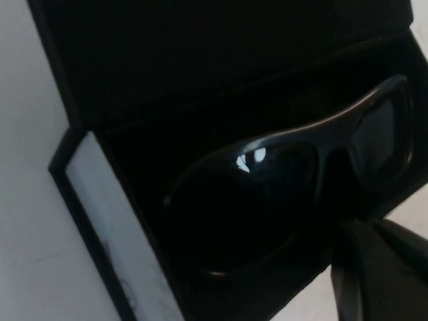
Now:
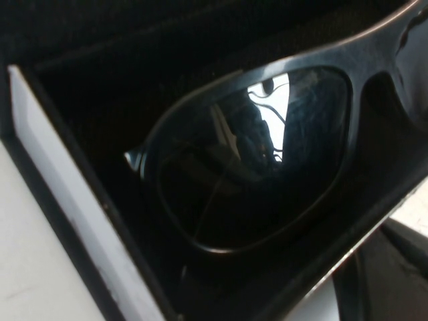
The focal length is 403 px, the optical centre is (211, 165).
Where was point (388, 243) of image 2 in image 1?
on the gripper
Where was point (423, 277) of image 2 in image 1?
on the gripper
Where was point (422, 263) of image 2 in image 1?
on the gripper
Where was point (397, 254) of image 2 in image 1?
on the gripper
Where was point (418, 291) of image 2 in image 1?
on the gripper
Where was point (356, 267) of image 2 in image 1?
on the gripper
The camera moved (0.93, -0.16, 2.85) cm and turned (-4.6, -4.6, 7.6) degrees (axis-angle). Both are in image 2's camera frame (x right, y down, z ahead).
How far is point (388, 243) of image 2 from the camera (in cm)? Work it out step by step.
Match in image 1: it moves with the camera, so can't triangulate
Depth by eye ~ 9.6 cm
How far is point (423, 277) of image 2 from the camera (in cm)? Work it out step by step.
Match in image 1: it moves with the camera, so can't triangulate
Depth by eye ~ 8.2 cm
